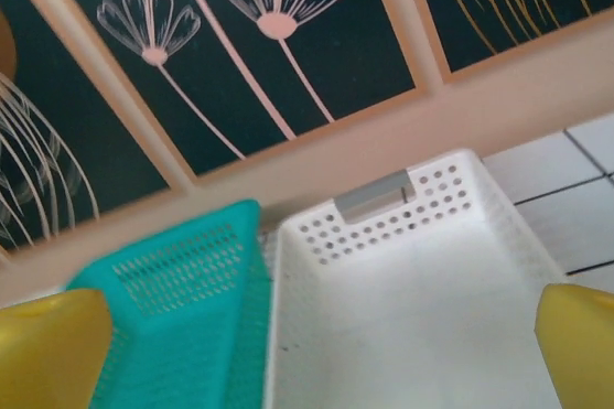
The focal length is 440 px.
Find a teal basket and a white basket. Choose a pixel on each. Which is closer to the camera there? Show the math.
Teal basket: at (186, 290), depth ≈ 52.2 cm
White basket: at (405, 307), depth ≈ 39.8 cm
Depths: 39.8 < 52.2
Answer: white basket
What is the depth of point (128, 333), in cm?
52.3
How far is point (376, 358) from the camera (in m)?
0.368
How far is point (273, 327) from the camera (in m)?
0.336
